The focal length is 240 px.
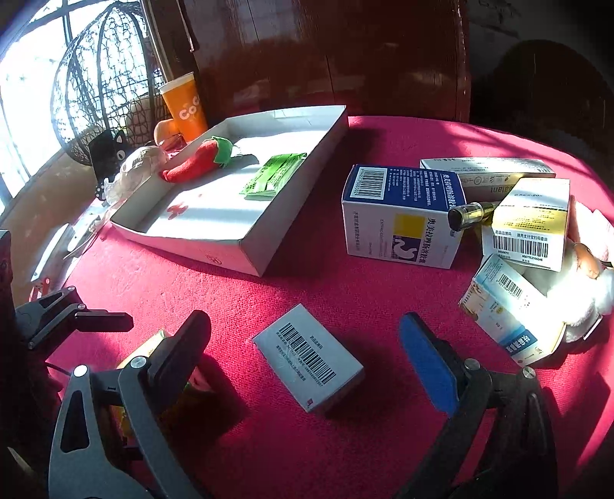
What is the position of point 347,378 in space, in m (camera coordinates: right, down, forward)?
(0.019, 0.055, 0.090)

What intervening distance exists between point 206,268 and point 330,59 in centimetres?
39.9

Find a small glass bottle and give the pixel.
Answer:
[470,215]

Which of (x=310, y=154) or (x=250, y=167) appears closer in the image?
(x=310, y=154)

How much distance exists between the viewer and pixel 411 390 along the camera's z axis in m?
0.103

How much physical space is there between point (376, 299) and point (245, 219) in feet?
0.483

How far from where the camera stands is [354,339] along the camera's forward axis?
13.3 centimetres

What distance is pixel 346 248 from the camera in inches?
7.14

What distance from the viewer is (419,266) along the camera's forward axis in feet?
0.511

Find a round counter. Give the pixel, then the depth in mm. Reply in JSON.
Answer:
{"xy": [307, 292], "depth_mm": 163}

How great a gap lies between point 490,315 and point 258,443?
150mm

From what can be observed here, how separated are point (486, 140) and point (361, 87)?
0.238 metres

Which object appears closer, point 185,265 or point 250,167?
point 185,265

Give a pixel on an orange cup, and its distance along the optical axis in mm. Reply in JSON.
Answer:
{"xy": [184, 108], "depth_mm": 388}

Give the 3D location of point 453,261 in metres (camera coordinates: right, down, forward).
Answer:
(0.110, 0.008, 0.150)

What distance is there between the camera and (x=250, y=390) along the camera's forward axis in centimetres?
12.3

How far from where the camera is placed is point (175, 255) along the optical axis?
22.2cm

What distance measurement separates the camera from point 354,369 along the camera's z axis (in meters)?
0.092

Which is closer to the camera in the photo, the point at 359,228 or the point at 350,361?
the point at 350,361

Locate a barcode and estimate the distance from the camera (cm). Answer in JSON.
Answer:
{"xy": [307, 354], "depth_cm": 10.2}

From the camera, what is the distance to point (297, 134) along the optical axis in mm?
359
